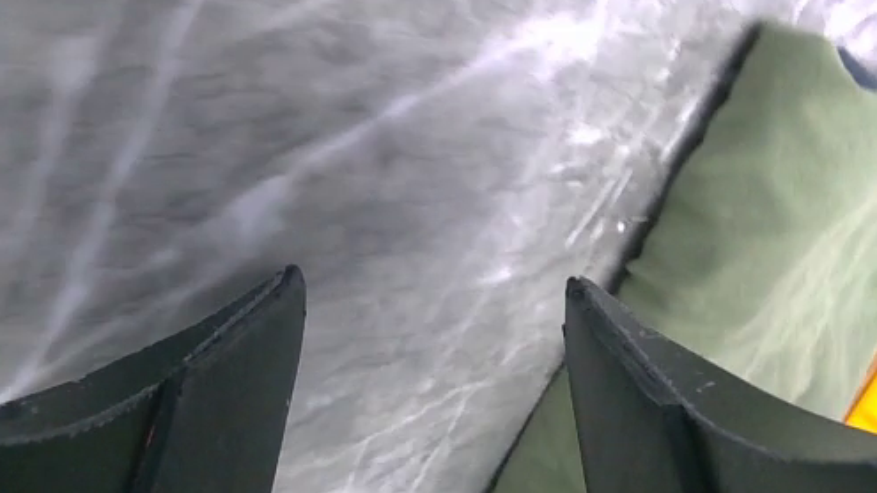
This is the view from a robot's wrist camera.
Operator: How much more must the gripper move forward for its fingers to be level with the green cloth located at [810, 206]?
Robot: 0.045m
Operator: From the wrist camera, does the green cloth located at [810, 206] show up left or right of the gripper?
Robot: right
